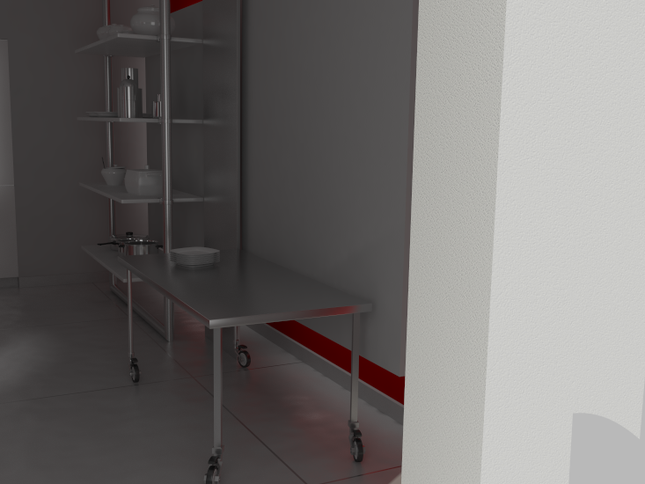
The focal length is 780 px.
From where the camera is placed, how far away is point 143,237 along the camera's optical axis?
6.19m

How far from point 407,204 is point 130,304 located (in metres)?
1.91

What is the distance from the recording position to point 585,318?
169cm

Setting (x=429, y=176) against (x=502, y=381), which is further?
(x=429, y=176)

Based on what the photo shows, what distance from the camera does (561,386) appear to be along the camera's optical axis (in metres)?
1.69

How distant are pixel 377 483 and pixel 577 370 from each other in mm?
1616

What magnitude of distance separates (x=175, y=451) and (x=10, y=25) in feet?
14.4

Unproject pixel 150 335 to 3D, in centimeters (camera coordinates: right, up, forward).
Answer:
(-115, -63, 526)

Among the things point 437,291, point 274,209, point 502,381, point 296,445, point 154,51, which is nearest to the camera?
point 502,381

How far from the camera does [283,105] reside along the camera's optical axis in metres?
4.10

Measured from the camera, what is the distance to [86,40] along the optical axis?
21.8ft

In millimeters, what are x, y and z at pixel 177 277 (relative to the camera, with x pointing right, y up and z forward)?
(-693, -171, 3757)

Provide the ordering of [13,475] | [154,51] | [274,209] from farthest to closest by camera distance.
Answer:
1. [154,51]
2. [274,209]
3. [13,475]

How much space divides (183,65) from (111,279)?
6.55 feet

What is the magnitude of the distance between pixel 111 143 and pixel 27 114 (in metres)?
0.77

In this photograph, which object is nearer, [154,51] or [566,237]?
[566,237]

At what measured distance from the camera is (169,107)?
4.91 meters

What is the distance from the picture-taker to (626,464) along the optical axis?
1.82m

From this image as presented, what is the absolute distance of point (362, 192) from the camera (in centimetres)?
341

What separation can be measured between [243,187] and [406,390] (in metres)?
2.98

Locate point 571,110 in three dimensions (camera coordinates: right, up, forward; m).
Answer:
(0.51, 0.27, 1.59)

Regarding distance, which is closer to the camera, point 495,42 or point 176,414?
point 495,42

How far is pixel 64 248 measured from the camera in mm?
6811
